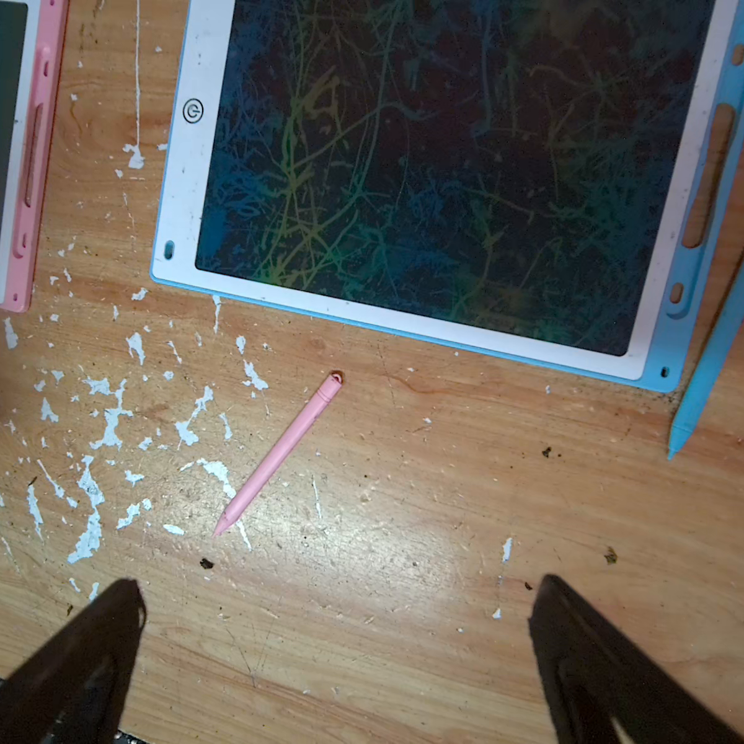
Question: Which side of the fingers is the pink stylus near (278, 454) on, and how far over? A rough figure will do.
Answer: 4 cm to the left

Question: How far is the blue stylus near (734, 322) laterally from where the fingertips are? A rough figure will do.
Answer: 18 cm to the right

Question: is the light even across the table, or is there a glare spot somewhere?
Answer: glare spot near the lower middle

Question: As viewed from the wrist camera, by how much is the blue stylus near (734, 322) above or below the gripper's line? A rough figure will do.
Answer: 2 cm up

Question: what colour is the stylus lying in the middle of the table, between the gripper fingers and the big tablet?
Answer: pink

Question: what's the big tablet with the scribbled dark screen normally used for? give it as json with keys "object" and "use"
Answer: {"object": "writing tablet", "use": "drawing or writing on the screen with a stylus"}

